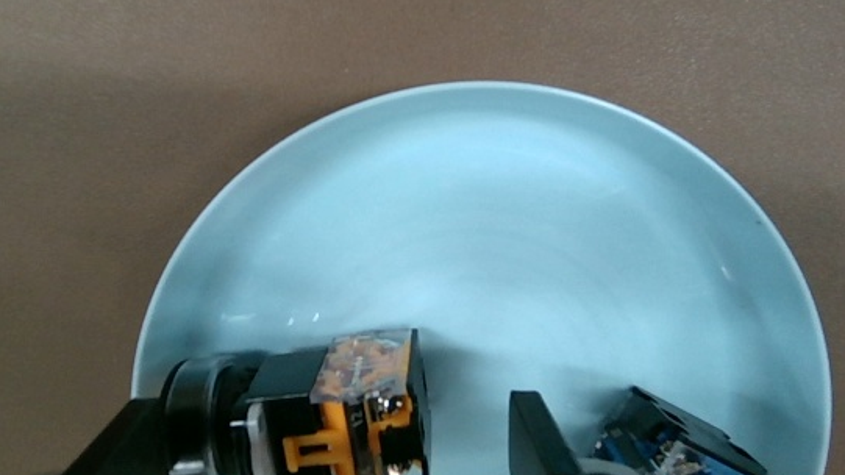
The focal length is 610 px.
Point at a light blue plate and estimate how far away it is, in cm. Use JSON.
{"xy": [569, 253], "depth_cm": 17.2}
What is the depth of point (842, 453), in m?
0.179
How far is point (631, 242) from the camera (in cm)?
17.0
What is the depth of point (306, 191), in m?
0.168
